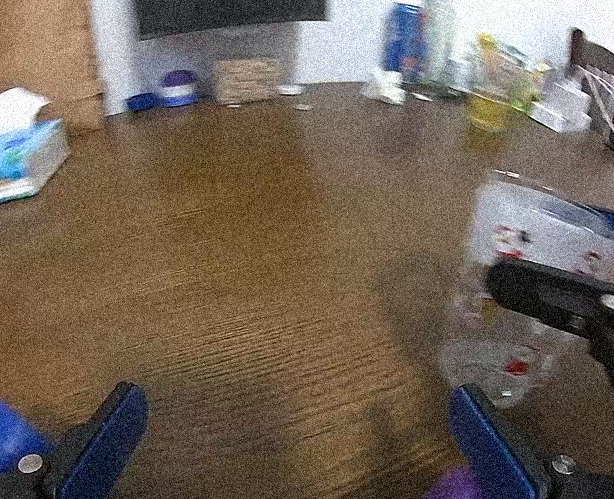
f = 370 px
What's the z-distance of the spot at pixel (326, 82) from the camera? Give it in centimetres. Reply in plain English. Estimated at 63.7 cm.
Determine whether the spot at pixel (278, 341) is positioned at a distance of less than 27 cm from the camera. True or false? True.
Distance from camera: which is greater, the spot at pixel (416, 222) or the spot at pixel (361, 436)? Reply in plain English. That would be the spot at pixel (416, 222).
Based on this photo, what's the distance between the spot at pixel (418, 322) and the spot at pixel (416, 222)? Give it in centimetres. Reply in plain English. Roughly 10.4 cm.
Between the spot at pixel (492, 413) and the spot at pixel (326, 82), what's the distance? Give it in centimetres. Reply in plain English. I get 65.6 cm.
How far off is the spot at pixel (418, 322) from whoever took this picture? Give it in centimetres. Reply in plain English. Estimated at 20.5 cm.
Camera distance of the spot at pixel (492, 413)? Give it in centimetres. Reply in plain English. Its depth is about 8.6 cm.
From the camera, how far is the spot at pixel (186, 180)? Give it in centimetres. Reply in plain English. The camera is 32.9 cm from the spot at pixel (186, 180).
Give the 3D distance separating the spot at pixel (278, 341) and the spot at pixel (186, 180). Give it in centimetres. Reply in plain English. My estimate is 20.3 cm.
